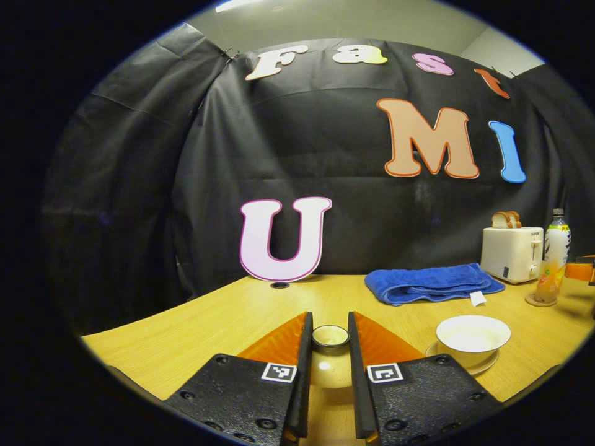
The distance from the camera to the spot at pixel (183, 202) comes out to 0.63 m.
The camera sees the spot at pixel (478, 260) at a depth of 0.47 m.
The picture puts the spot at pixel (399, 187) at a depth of 0.54 m.
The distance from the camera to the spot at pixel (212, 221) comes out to 0.65 m.
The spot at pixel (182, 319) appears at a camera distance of 0.27 m.
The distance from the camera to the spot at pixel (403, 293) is 0.35 m.
